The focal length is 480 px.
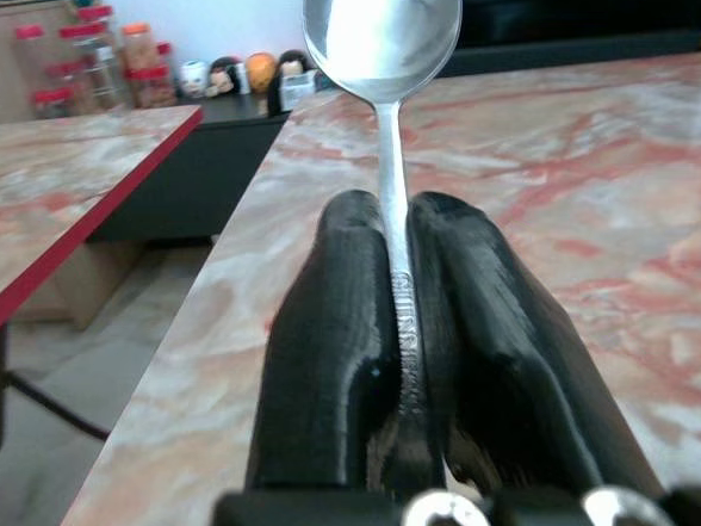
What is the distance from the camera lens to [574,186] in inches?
16.12

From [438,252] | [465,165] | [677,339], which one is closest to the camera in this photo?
[438,252]

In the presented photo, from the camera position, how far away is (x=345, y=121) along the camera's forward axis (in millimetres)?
627

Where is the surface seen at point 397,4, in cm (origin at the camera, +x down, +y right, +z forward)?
(-6.6, 1.2, 12.3)

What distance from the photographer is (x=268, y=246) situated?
368mm

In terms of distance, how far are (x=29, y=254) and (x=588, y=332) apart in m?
0.419

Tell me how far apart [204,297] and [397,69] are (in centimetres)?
23.3

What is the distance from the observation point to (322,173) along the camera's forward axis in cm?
47.9

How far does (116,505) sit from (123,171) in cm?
46.3

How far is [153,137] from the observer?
0.684m

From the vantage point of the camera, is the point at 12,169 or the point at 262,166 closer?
the point at 262,166

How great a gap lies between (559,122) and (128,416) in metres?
0.516

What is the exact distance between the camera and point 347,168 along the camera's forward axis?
1.580ft

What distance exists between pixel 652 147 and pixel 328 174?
310mm

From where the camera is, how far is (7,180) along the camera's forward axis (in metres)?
0.579

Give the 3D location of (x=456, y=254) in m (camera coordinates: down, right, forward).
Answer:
(-0.001, 0.015, 0.070)

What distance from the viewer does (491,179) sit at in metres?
0.436

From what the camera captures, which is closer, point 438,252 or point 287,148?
point 438,252

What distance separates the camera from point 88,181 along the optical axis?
546 mm

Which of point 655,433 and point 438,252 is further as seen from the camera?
point 655,433

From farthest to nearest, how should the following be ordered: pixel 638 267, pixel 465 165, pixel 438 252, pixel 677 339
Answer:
1. pixel 465 165
2. pixel 638 267
3. pixel 677 339
4. pixel 438 252

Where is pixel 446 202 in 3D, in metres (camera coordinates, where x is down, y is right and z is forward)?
(-0.011, 0.017, 0.086)

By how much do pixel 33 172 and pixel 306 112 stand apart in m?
0.365
